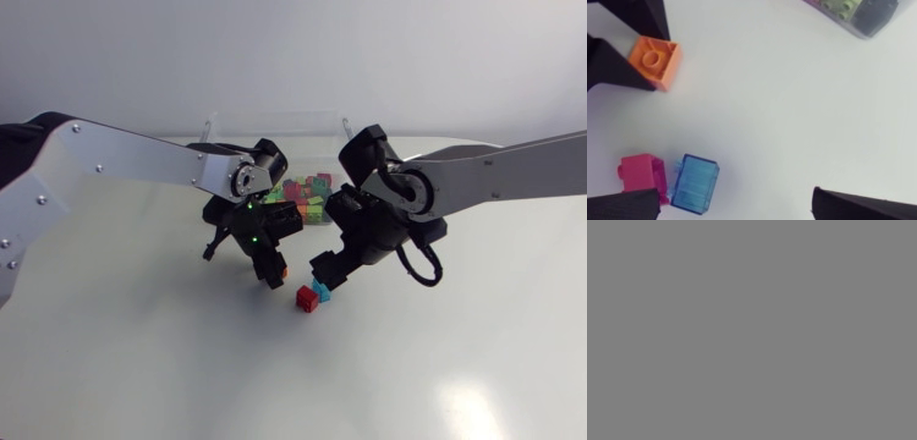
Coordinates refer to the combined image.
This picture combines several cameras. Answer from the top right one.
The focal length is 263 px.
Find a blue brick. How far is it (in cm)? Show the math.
Position in the image: (694, 185)
Endpoints: (687, 210), (702, 158)
Apparent size = sqrt((702 - 687)^2 + (210 - 158)^2) = 54 px
Real size ≈ 3.1 cm
Depth = focal length * real size / apparent size = 263 * 3.1 / 54 = 15.1 cm
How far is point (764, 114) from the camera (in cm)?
18.5
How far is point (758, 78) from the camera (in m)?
0.192
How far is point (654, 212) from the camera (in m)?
0.101
